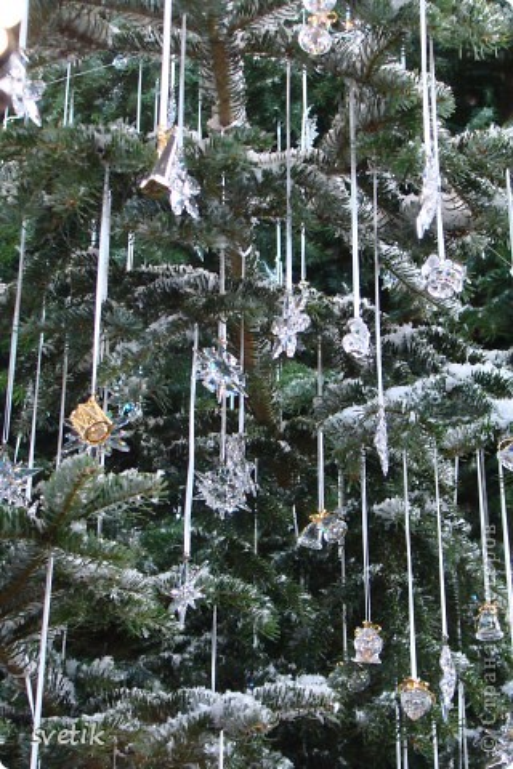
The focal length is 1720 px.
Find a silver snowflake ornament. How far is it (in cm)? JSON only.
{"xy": [220, 372], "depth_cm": 200.6}
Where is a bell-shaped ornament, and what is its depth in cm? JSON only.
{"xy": [162, 167], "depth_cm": 159.6}
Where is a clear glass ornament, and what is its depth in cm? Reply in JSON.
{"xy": [446, 680], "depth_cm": 204.1}
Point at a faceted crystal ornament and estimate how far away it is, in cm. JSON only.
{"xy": [428, 197], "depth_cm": 169.9}
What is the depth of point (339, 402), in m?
2.040
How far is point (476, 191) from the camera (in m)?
1.940
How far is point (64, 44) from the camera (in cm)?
183.8
